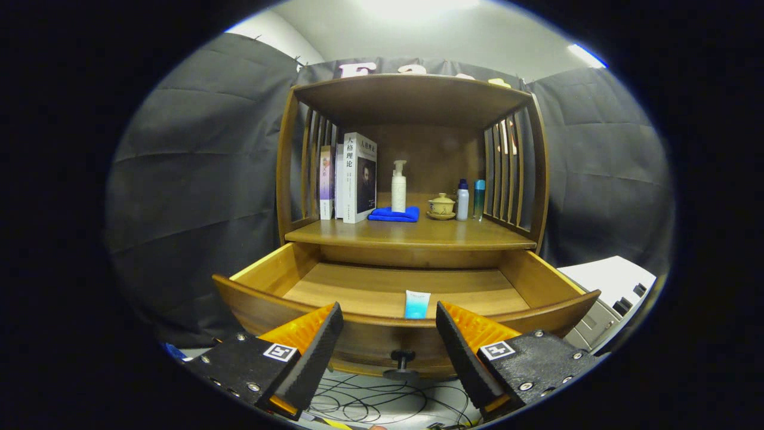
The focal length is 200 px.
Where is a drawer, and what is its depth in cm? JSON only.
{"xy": [303, 278], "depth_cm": 40.3}
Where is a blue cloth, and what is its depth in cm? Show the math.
Position in the image: (383, 214)
Opposite edges: (370, 214), (419, 214)
Size in the image = 419 - 370 = 49 px
Physical size ~ 13.7 cm
Depth = focal length * physical size / size in the image = 200 * 13.7 / 49 = 55.9 cm
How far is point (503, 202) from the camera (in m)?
0.490
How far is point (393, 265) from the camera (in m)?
0.485
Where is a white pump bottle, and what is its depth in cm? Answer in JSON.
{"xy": [399, 180], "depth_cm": 56.3}
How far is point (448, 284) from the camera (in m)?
0.395
